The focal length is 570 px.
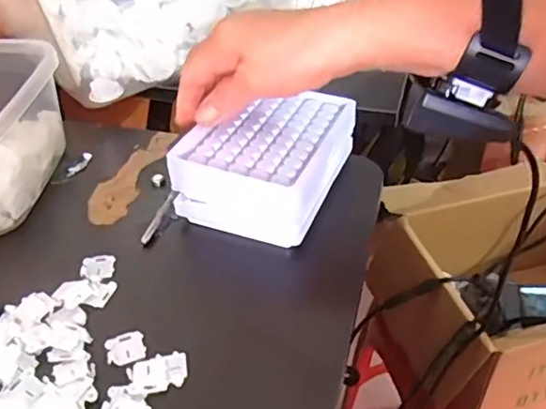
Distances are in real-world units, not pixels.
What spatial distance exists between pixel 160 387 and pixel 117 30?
389mm

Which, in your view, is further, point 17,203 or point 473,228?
point 473,228

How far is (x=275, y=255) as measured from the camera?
0.397 m

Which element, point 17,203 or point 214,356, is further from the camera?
point 17,203

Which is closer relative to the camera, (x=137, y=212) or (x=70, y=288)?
(x=70, y=288)

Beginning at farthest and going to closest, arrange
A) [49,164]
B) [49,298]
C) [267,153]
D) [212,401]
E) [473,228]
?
[473,228] > [49,164] > [267,153] > [49,298] > [212,401]

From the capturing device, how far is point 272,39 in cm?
35.5

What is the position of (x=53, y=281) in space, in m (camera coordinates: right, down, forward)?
(-0.144, 0.051, 0.374)

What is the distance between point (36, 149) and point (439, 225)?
0.468 m

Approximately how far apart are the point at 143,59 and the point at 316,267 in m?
0.297

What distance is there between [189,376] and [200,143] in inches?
6.59

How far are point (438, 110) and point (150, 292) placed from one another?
22.6 cm

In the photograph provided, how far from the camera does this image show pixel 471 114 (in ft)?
1.245

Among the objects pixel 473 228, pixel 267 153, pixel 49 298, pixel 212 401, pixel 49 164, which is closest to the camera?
pixel 212 401

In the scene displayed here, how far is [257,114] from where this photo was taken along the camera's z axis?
43.8 centimetres

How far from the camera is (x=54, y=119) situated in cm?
48.6

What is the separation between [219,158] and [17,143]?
186 mm

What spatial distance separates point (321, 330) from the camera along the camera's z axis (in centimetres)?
34.7

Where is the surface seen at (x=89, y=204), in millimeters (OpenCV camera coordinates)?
(-143, 0, 446)

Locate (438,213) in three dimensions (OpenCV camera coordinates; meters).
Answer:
(0.199, 0.011, 0.687)

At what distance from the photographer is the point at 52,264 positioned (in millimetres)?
387

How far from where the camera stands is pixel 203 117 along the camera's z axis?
15.83 inches

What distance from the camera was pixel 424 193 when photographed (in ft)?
2.510
